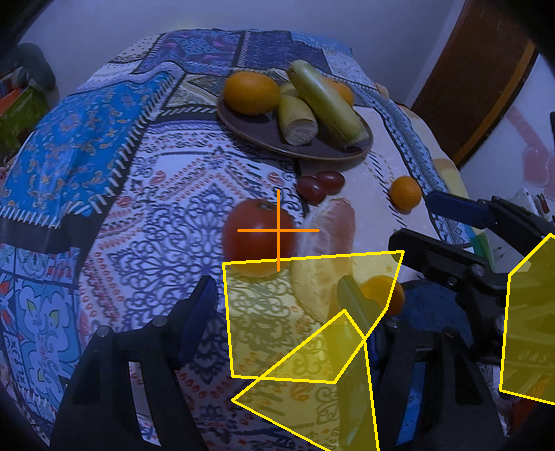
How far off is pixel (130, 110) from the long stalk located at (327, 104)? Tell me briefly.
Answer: Somewhere around 9.4 inches.
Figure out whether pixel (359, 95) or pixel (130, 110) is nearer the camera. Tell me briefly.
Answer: Pixel (130, 110) is closest.
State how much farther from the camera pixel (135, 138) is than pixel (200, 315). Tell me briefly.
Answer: That's about 3.5 inches.
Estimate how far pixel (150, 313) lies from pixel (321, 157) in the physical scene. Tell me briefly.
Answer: I'd say 7.1 inches.
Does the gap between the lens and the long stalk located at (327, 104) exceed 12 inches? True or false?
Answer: false
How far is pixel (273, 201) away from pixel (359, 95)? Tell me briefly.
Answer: The distance is about 12.9 inches.
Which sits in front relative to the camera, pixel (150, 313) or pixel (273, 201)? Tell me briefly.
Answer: It looks like pixel (150, 313) is nearer.
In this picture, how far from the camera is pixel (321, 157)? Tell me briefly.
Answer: Pixel (321, 157) sits about 7.1 inches away.
